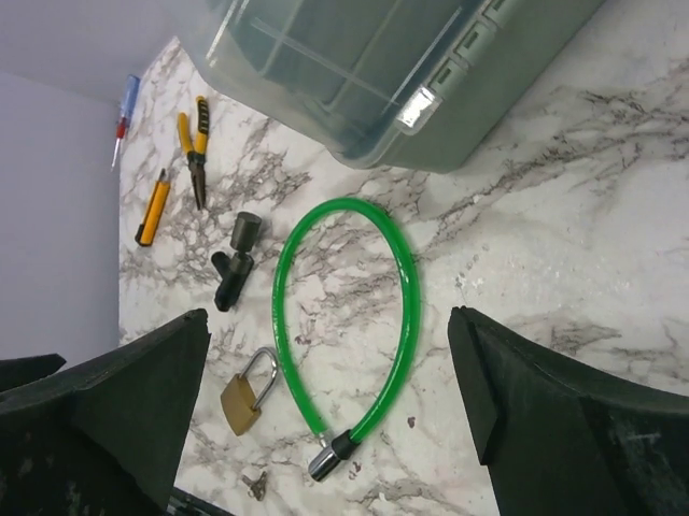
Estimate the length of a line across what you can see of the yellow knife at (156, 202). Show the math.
Real size ≈ 12.1 cm
Edge pixels: (141, 245), (165, 178)
Size in pixels = √((165 - 141)² + (245 - 178)²) = 71 px
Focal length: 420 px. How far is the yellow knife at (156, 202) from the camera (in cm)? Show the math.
Distance = focal length × real size / size in pixels = 420 × 12.1 / 71 = 71.6 cm
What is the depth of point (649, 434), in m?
0.053
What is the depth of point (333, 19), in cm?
18.0
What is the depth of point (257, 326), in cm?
49.4
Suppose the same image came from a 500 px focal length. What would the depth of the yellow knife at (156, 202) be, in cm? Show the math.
Distance = focal length × real size / size in pixels = 500 × 12.1 / 71 = 85.2 cm
